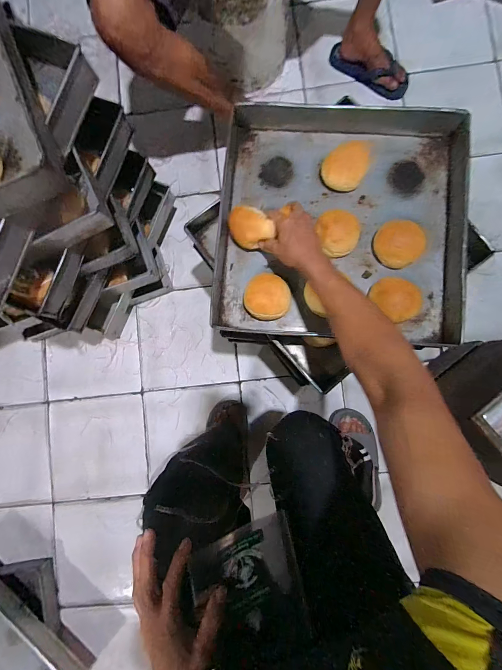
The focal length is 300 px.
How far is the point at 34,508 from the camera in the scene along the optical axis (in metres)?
0.92

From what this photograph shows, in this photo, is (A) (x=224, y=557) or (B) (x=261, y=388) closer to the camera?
(A) (x=224, y=557)

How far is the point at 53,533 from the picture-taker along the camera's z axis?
0.90m

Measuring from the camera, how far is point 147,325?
0.93m

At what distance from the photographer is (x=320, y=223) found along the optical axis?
57.3 centimetres

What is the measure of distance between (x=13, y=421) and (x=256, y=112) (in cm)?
107.7

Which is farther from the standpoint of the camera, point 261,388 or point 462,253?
point 261,388

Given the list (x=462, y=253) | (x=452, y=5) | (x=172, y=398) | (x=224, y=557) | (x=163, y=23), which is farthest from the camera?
(x=452, y=5)

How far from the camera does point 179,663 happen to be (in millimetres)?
324

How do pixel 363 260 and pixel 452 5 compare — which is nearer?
pixel 363 260

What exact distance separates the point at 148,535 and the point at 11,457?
83.6 centimetres

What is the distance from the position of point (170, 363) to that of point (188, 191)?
540mm

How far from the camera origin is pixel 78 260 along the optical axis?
25.22 inches

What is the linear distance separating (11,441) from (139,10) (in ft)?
3.70

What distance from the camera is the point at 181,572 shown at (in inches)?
13.46

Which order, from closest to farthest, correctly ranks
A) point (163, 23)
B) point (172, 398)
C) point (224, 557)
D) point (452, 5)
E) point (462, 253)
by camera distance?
point (224, 557) < point (462, 253) < point (163, 23) < point (172, 398) < point (452, 5)

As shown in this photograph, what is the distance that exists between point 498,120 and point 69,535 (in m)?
1.80

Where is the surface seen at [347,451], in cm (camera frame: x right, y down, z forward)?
(16.8, 20.1, 50.1)

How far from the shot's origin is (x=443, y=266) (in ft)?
1.88

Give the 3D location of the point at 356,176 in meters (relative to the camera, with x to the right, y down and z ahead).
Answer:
(0.216, -0.320, 0.606)

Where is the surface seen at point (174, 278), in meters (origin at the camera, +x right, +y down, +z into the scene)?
(-0.233, -0.173, 0.937)

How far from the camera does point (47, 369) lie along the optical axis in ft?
3.11

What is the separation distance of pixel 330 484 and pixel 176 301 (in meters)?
0.68
